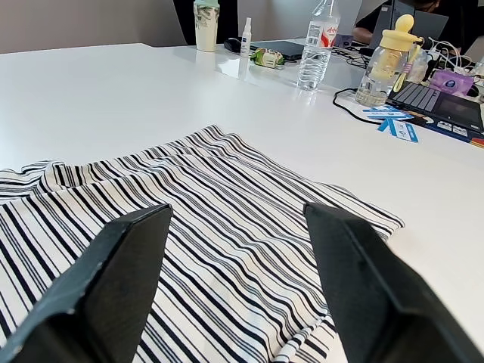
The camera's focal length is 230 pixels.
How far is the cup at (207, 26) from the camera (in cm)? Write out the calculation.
Physical span ≈ 7.7 cm
Opposite edges: (195, 26), (217, 26)
Span in pixels = 217 - 195 = 22 px
Distance = focal length × physical span / span in pixels = 230 × 7.7 / 22 = 80.5 cm
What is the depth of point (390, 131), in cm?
47.7
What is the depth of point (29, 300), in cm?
16.2
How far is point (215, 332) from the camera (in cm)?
16.2
